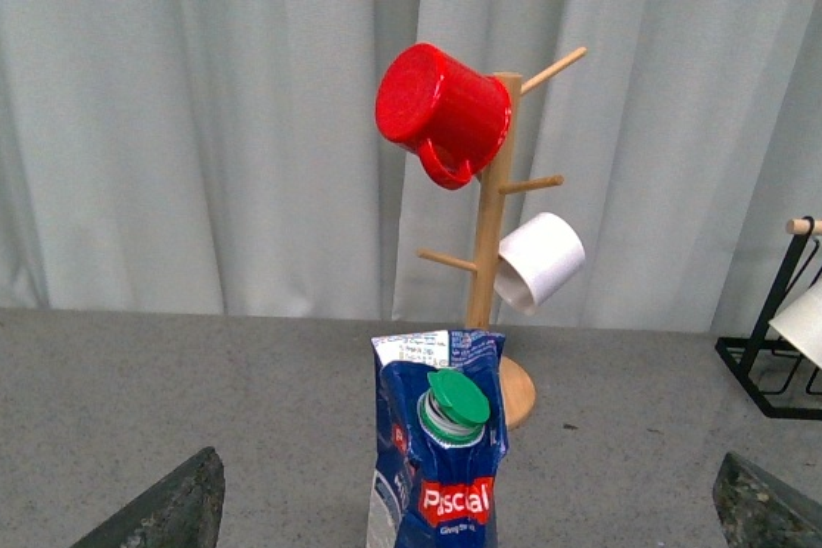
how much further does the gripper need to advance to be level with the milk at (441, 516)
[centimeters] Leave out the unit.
10.8
